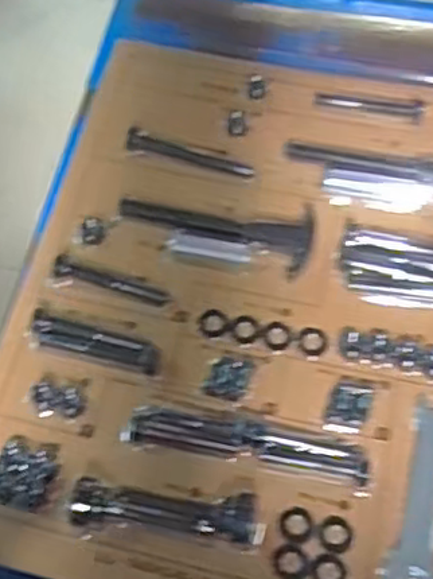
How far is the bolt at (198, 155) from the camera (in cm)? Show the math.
Endpoints: (126, 139), (254, 169)
Physical size ≈ 9.3 cm
Apparent size = √((254 - 126)² + (169 - 139)²) = 131 px
Focal length ≈ 790 px
Depth = focal length · physical size / apparent size = 790 · 9.3 / 131 = 56.1 cm
